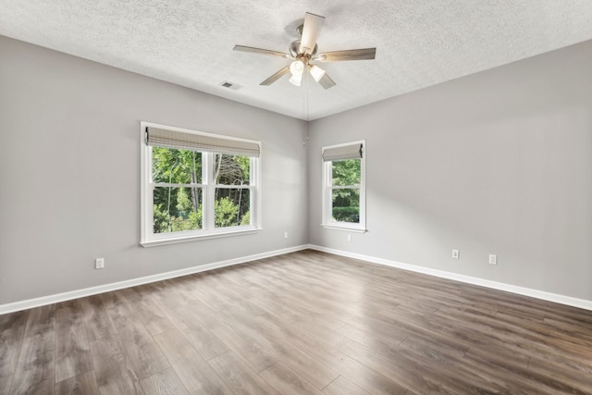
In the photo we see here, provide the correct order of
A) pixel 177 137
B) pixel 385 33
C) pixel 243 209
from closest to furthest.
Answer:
1. pixel 385 33
2. pixel 177 137
3. pixel 243 209

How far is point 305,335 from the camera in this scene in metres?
2.26

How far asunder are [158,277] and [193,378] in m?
2.26

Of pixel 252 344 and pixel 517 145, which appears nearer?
pixel 252 344

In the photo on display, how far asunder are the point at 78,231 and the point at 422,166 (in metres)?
4.60

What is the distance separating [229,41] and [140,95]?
5.20 ft

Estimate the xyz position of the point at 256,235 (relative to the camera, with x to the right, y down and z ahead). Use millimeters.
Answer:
(-714, 688, 4805)

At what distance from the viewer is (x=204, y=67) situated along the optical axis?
3312mm

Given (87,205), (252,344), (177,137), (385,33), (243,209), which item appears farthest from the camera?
(243,209)

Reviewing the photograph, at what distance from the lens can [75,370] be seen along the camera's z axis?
1814 millimetres

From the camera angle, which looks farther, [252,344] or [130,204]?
[130,204]

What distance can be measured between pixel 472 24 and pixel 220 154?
11.7 ft

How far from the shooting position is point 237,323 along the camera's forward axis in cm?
247

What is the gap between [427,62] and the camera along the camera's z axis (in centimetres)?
318

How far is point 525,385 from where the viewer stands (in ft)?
5.48

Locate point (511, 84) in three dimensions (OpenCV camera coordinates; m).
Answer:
(2.61, -1.37, 3.21)

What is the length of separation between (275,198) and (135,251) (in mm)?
2453

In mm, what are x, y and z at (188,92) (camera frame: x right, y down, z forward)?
(-1599, -1551, 3928)

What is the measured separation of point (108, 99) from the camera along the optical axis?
3250 mm

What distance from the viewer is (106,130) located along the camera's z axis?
3234mm

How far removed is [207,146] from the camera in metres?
4.07

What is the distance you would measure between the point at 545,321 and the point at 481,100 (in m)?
2.60
